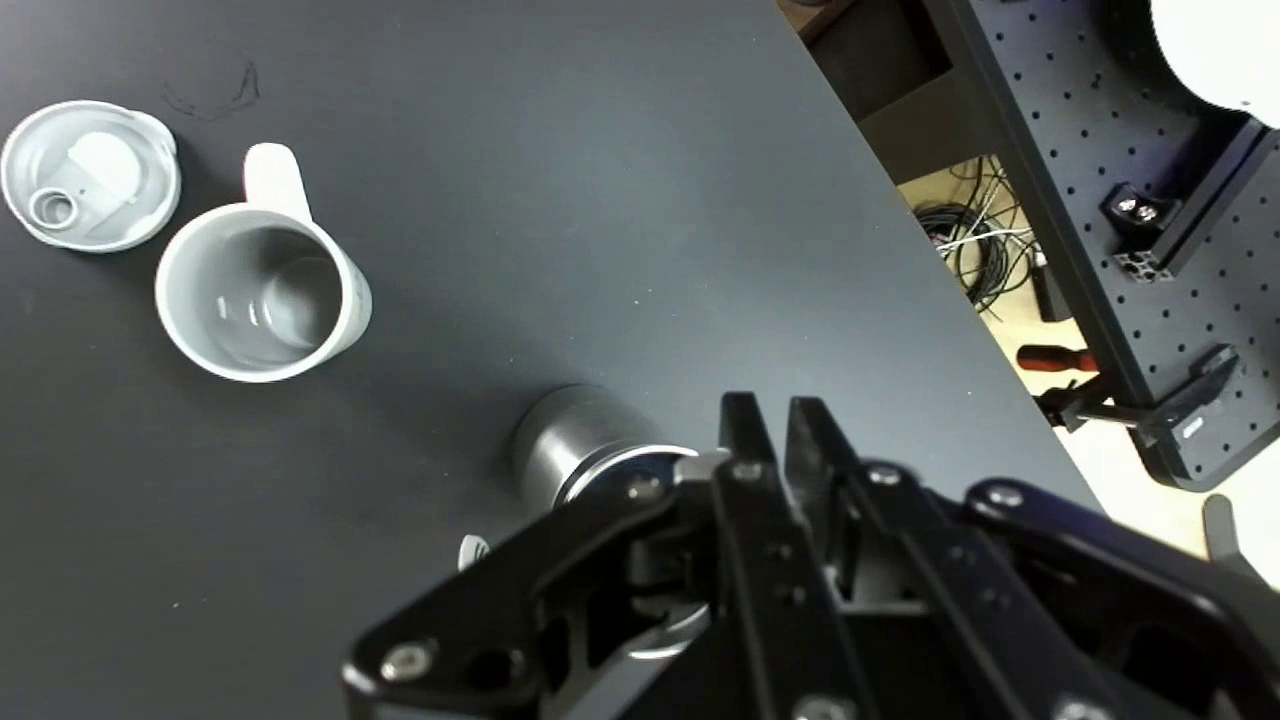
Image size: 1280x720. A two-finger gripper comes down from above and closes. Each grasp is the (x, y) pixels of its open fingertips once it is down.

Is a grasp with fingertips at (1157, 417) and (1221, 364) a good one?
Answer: No

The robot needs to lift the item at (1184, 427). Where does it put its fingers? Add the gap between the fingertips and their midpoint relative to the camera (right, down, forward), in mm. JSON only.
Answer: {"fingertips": [[1170, 463], [1172, 377]], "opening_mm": 65, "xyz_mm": [396, 43, 552]}

